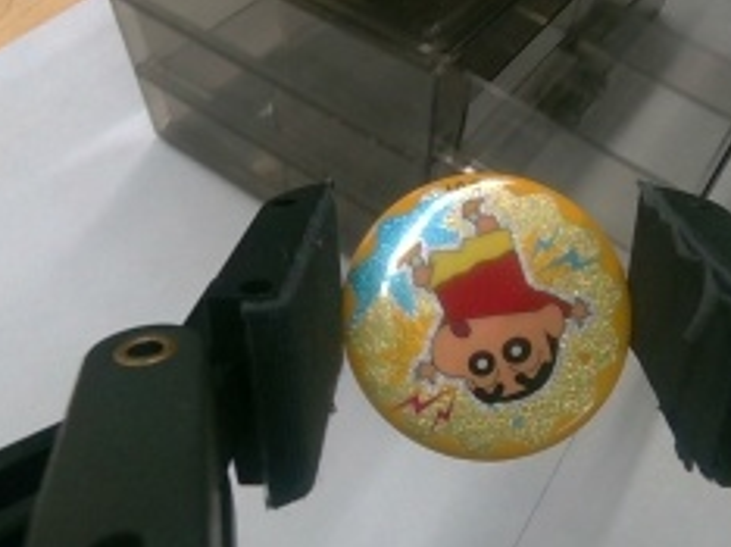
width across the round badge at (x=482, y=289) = 4.0 centimeters.
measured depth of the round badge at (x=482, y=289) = 9.4 centimeters.
